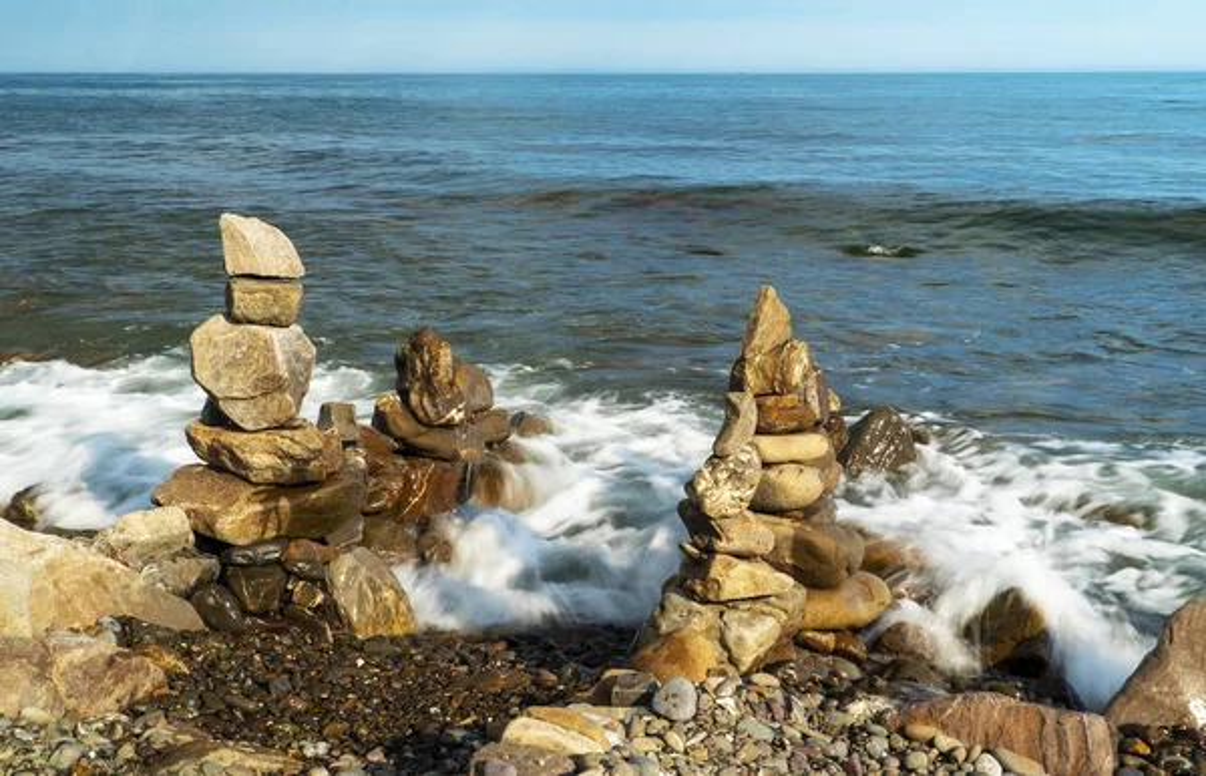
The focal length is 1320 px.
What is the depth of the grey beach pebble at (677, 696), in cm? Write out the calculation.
Opposite edges: (651, 699), (698, 699)
Real size ≈ 27.9 cm
Size in pixels = 698 - 651 = 47 px
Distance = focal length * real size / size in pixels = 1320 * 27.9 / 47 = 783.6 cm
